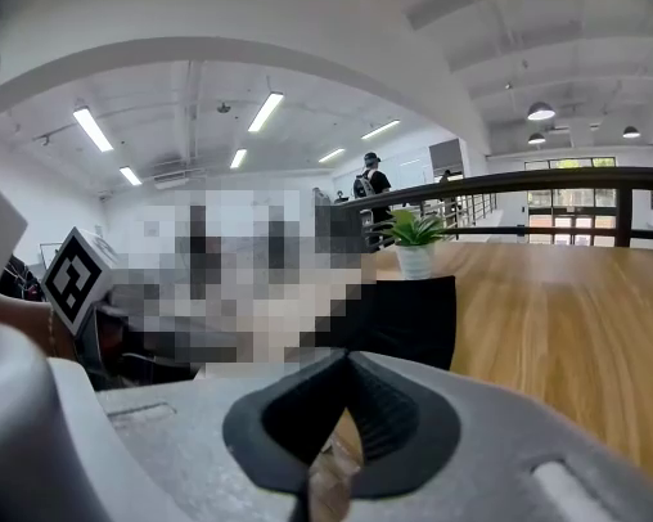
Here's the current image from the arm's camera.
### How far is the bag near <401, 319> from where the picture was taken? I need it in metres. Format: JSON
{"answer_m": 0.32}

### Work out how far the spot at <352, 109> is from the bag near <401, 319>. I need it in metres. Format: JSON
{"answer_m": 4.97}

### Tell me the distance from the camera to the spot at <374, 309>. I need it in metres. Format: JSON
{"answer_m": 0.37}

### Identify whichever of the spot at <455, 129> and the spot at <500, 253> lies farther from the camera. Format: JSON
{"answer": "spot at <455, 129>"}

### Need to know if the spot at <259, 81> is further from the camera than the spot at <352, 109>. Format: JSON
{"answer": false}

